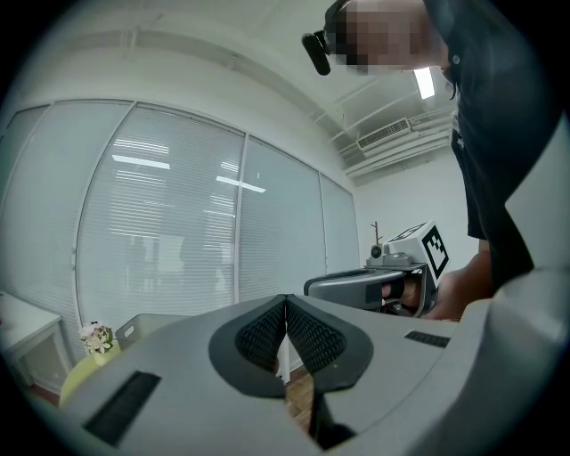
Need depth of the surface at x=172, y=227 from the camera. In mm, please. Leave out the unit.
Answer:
689
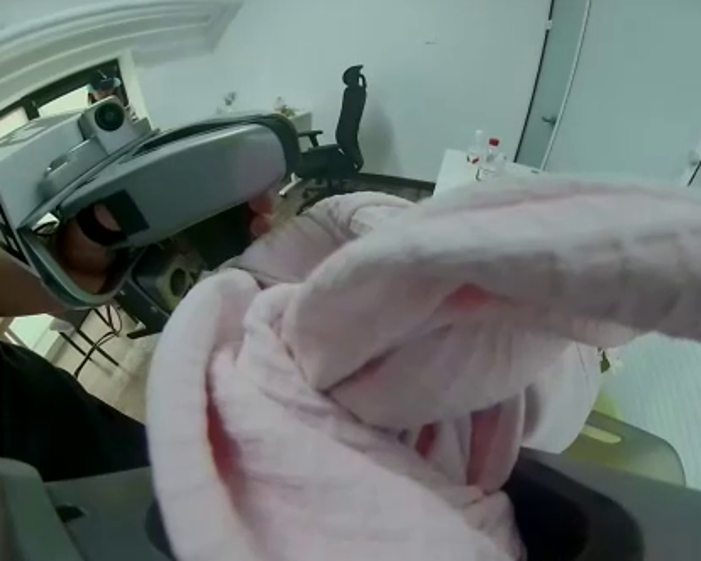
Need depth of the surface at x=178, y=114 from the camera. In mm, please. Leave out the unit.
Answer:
2511
